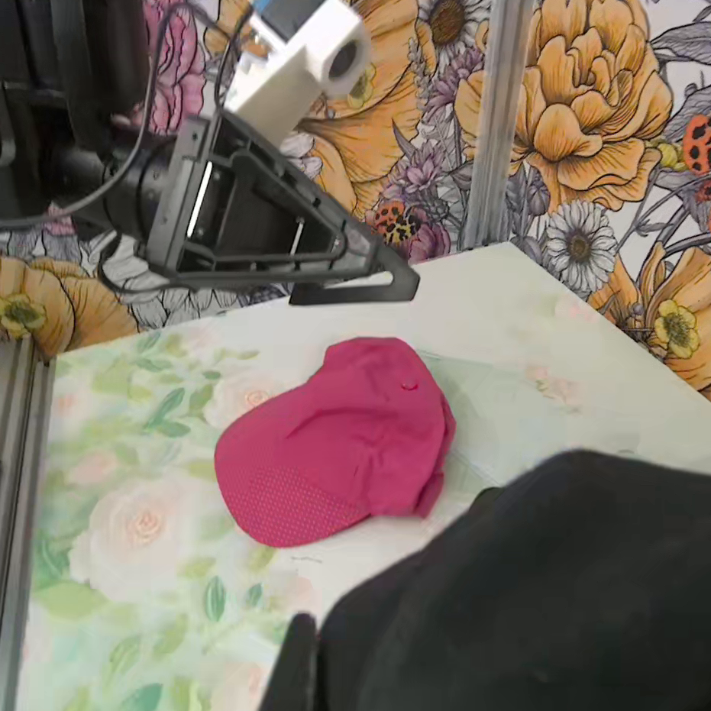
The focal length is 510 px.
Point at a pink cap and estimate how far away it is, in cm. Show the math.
Location: (334, 455)
Endpoints: (215, 467), (450, 413)
Span in pixels = √((450 - 215)² + (467 - 413)²) = 241 px
Physical span ≈ 22.7 cm
Depth = focal length × physical span / span in pixels = 510 × 22.7 / 241 = 48.0 cm
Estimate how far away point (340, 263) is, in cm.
20.6
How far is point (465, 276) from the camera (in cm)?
76.1
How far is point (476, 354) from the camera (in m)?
0.635
